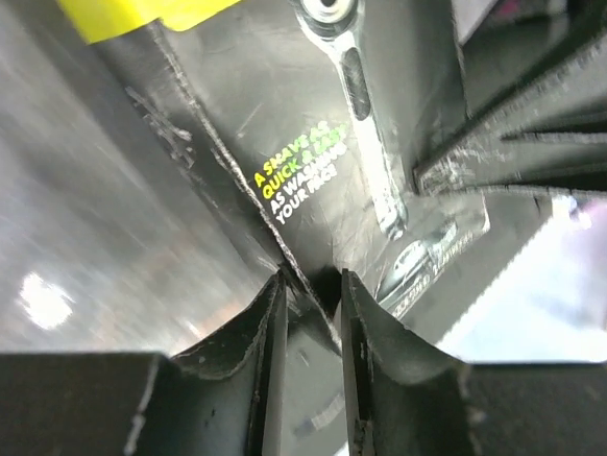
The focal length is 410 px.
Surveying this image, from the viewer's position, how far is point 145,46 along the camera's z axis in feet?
0.300

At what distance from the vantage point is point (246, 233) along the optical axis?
0.128 meters

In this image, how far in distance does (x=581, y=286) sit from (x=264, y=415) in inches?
21.39

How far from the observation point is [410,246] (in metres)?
0.159

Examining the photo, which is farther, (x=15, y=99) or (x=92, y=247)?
(x=92, y=247)

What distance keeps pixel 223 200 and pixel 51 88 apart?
64 mm

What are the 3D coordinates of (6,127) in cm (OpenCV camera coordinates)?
(-8.7, -2.9, 12.3)

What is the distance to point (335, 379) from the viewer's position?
0.250m

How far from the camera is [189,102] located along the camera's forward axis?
0.098 metres

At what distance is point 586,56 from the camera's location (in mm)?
112

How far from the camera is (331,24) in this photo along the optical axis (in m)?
0.113

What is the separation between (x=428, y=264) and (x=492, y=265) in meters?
0.190

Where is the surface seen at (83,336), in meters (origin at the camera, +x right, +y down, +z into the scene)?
(-0.082, 0.041, 0.155)

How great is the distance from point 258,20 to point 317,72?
0.021m

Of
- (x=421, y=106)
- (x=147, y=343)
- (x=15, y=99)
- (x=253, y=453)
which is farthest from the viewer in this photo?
(x=147, y=343)

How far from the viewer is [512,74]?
0.164m

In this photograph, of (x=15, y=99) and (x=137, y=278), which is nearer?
(x=15, y=99)

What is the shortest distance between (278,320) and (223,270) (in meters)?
0.088

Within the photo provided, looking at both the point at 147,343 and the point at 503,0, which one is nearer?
the point at 503,0

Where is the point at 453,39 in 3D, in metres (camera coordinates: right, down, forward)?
(0.054, -0.068, 0.145)

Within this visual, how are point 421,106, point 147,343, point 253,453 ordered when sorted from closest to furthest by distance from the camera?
point 253,453
point 421,106
point 147,343

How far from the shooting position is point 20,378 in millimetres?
34

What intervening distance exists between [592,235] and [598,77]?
0.420 meters
